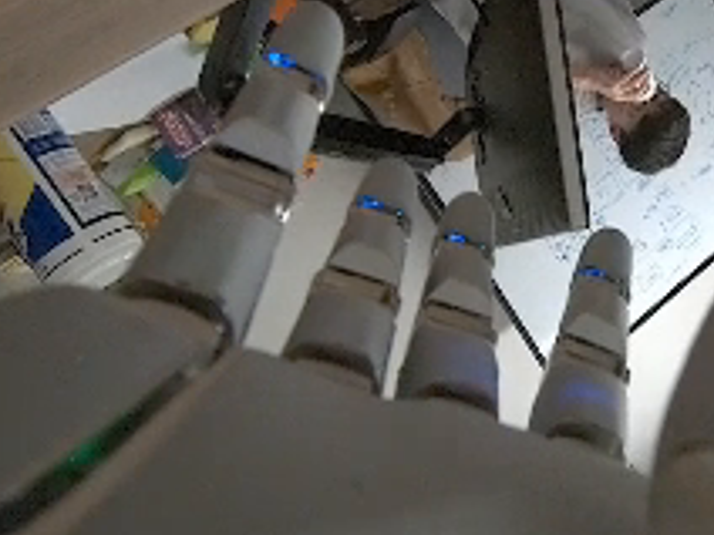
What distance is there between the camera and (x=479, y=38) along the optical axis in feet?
3.467

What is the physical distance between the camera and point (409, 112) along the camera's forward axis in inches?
81.12

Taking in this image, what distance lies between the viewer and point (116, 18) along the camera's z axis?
2.110ft

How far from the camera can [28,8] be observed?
57.2 cm

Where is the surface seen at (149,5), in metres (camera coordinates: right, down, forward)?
(-0.149, -0.190, 0.652)

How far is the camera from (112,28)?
65.6 centimetres

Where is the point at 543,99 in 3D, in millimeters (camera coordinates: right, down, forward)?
(216, -183, 854)

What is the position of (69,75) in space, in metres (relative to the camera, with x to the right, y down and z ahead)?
(-0.214, -0.144, 0.695)

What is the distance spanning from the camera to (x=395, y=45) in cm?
194.2

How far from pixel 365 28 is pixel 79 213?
0.983m

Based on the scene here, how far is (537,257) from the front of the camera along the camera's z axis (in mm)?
2232

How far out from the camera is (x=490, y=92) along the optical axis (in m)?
1.043

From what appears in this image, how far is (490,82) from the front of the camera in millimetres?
1037
